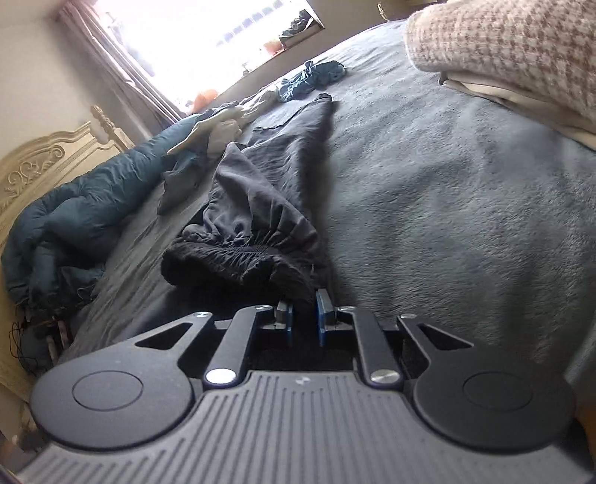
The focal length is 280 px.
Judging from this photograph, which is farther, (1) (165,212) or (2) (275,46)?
(2) (275,46)

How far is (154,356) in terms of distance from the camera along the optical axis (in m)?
0.060

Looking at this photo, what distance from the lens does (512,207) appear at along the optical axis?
146mm

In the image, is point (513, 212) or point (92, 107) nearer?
point (513, 212)

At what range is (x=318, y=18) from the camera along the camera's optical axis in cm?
163.4

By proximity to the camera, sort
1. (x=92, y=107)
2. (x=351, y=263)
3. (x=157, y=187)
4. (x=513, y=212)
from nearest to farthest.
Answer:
1. (x=513, y=212)
2. (x=351, y=263)
3. (x=157, y=187)
4. (x=92, y=107)

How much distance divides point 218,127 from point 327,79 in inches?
13.32

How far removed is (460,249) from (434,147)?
121 millimetres

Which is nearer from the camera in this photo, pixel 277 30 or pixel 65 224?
pixel 65 224

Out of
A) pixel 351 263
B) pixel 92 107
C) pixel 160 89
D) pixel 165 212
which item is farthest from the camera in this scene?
pixel 160 89

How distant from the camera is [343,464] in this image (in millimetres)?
37

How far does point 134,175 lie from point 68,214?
0.361 m

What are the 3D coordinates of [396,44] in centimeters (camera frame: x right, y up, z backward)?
(24.6, 50.1, -57.9)

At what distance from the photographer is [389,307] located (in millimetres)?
164

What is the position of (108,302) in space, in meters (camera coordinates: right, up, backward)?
(-0.435, -0.153, -0.496)

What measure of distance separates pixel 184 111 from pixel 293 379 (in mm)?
2736

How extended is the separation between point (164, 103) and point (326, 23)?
1525 mm

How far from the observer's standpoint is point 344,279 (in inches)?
7.74

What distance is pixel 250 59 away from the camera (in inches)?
89.41

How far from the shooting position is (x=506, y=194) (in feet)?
0.507

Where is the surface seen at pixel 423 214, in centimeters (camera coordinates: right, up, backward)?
(9.0, 1.5, -19.5)

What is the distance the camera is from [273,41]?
2.054m

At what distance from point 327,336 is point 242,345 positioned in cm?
3.0
